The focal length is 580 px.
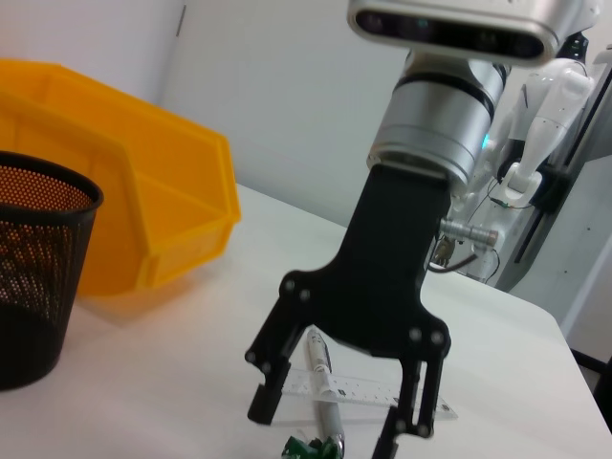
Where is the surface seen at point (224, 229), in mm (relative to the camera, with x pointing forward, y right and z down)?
(484, -63, -2)

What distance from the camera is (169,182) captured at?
503 millimetres

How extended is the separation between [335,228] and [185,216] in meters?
0.323

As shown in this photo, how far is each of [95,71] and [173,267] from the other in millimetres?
344

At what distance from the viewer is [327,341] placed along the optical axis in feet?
1.575

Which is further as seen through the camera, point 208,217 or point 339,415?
point 208,217

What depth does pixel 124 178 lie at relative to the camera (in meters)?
0.370

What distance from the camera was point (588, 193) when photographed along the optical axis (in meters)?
1.864

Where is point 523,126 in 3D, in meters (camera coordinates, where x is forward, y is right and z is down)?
(1.894, 0.721, -0.340)

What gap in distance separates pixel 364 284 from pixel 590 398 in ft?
1.343

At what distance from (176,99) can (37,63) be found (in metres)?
0.354

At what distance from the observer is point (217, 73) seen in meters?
0.834

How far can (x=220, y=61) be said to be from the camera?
2.720 ft

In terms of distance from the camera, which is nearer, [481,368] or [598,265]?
[481,368]

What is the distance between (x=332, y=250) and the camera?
2.293 feet

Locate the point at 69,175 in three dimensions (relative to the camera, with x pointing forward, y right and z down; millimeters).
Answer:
(338, -132, -33)

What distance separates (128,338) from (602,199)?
1824 millimetres

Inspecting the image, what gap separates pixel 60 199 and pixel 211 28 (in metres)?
0.550

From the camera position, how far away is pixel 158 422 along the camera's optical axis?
0.324 metres

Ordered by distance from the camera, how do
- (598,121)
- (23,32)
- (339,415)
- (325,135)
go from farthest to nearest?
(598,121), (325,135), (23,32), (339,415)

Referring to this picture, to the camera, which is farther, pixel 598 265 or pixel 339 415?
pixel 598 265

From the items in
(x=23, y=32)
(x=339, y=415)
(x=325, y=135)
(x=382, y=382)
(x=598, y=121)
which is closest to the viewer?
(x=339, y=415)

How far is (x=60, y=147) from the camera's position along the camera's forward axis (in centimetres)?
38.4
